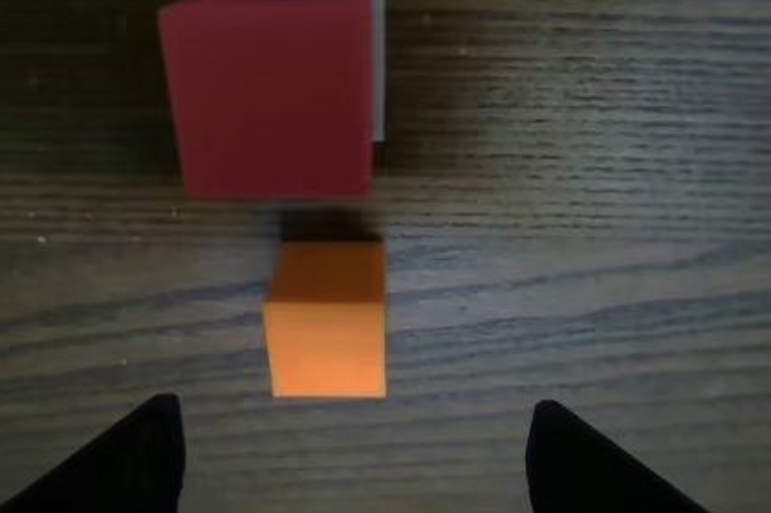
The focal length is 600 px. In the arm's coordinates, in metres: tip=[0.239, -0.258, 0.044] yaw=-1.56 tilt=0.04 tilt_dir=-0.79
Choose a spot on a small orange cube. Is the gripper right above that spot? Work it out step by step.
Small orange cube: at (326, 319)
Where the gripper would land: (354, 322)
Gap right in the picture ≈ -0.006 m
Gap up in the picture ≈ 0.001 m
Picture right, in the arm's axes = (cos(yaw), sin(yaw)) = (cos(-1.56), sin(-1.56)) = (0.011, -1.000)
Picture up, in the arm's axes = (-sin(yaw), cos(yaw)) = (1.000, 0.011)
Move = gap right * picture right + gap up * picture up = -0.006 * (0.011, -1.000) + 0.001 * (1.000, 0.011) = (0.001, 0.006) m
Goal = tip + move = (0.239, -0.258) + (0.001, 0.006) = (0.240, -0.252) m
Length of the move = sqrt(0.001^2 + 0.006^2) = 0.006 m
Lined up (within 0.02 m)? 0.006 < 0.02, so yes
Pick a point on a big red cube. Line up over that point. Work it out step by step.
Big red cube: at (273, 90)
Where the gripper would land: (354, 322)
Gap right in the picture ≈ -0.009 m
Gap up in the picture ≈ 0.056 m
Picture right, in the arm's axes = (cos(yaw), sin(yaw)) = (cos(-1.56), sin(-1.56)) = (0.011, -1.000)
Picture up, in the arm's axes = (-sin(yaw), cos(yaw)) = (1.000, 0.011)
Move = gap right * picture right + gap up * picture up = -0.009 * (0.011, -1.000) + 0.056 * (1.000, 0.011) = (0.056, 0.010) m
Goal = tip + move = (0.239, -0.258) + (0.056, 0.010) = (0.295, -0.248) m
Length of the move = sqrt(0.056^2 + 0.010^2) = 0.057 m
Already lined up (within 0.02 m)? 0.057 >= 0.02, so no
